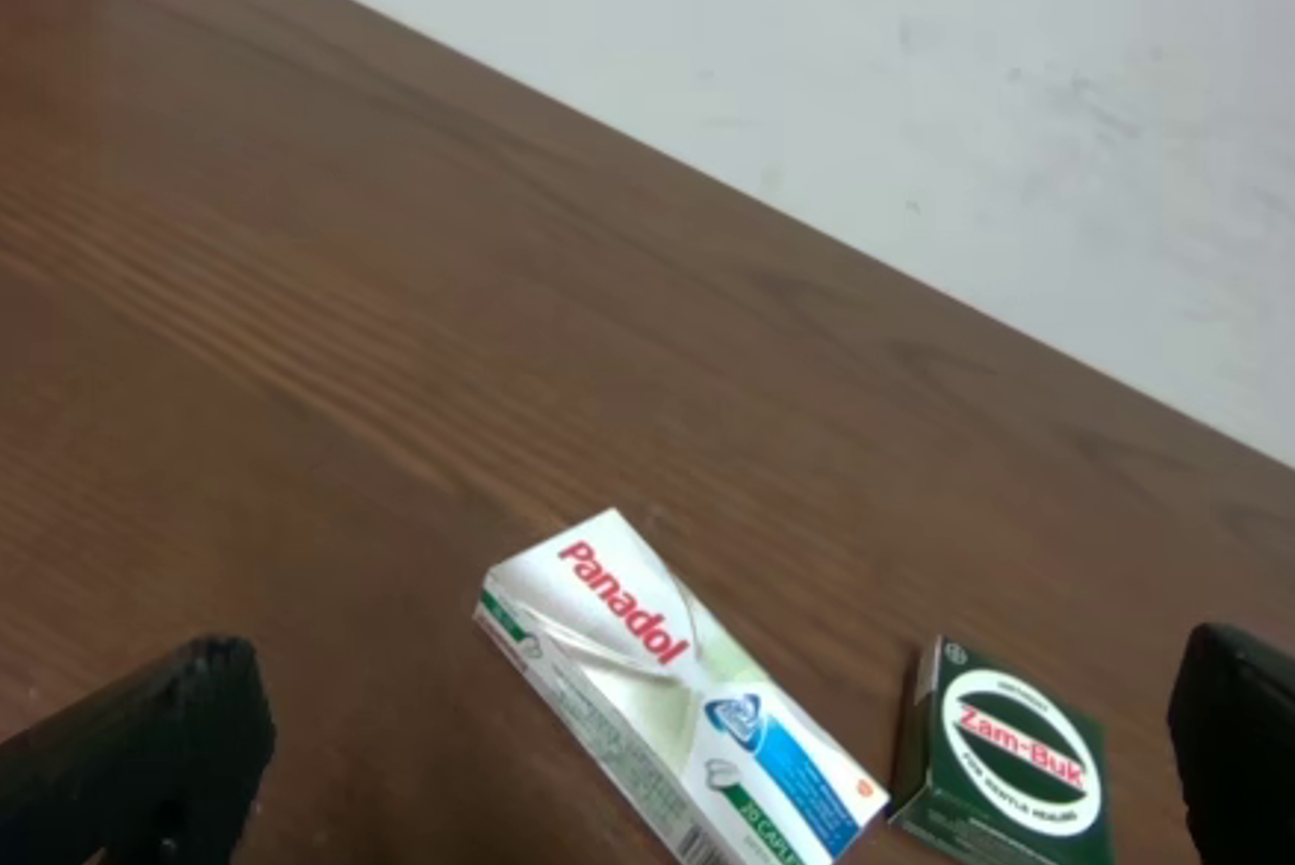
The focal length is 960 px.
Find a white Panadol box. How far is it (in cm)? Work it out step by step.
Position in the image: (753, 795)
Edge pixels: (605, 769), (736, 645)
Span in pixels = sqrt((736 - 605)^2 + (769 - 645)^2) = 180 px
Real span: about 4.9 cm
Distance from the camera = focal length * real span / span in pixels = 960 * 4.9 / 180 = 26.1 cm
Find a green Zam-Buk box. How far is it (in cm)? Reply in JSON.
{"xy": [1001, 798], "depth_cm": 28.0}
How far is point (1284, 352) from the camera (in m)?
0.564
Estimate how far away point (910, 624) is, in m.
0.361
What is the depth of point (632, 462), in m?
0.375
